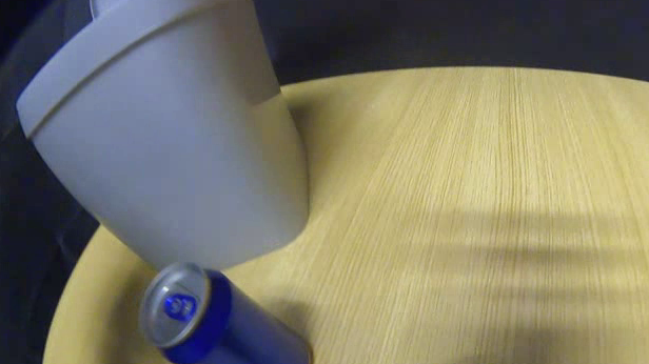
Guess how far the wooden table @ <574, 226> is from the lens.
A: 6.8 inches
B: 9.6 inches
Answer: A
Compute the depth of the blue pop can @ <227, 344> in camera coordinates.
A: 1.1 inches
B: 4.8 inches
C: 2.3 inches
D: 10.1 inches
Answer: B
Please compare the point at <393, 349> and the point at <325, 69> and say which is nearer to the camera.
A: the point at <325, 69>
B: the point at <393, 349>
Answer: B
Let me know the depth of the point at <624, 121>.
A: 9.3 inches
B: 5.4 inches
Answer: A
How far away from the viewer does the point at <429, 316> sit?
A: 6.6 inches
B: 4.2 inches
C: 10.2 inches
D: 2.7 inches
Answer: A
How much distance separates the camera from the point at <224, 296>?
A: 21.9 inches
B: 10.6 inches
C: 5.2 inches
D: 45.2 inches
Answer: C
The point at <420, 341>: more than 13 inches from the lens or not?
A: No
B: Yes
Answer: A
